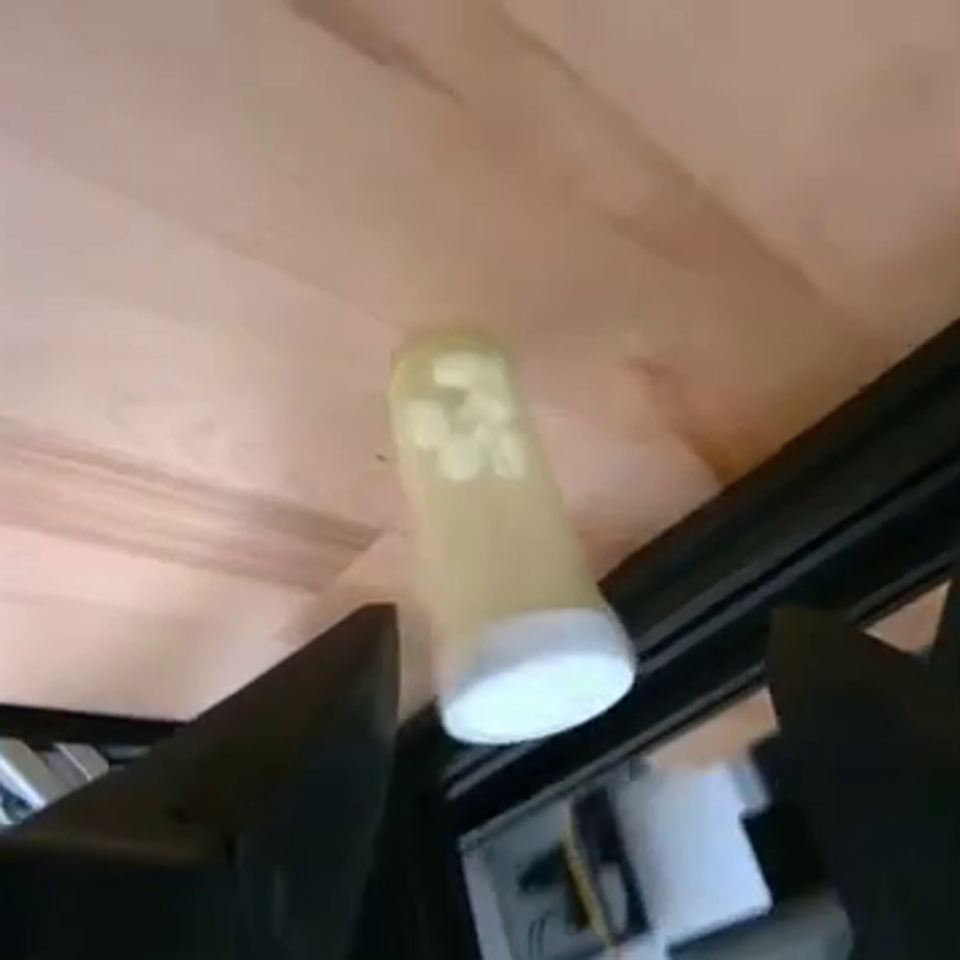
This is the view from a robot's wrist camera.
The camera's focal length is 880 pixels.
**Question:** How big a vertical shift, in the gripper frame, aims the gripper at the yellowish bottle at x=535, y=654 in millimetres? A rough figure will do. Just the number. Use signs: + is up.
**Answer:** -3

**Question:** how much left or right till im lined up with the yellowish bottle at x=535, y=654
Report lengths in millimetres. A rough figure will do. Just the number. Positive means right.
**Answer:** -9

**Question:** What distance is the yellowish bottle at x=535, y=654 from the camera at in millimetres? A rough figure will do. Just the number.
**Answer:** 111

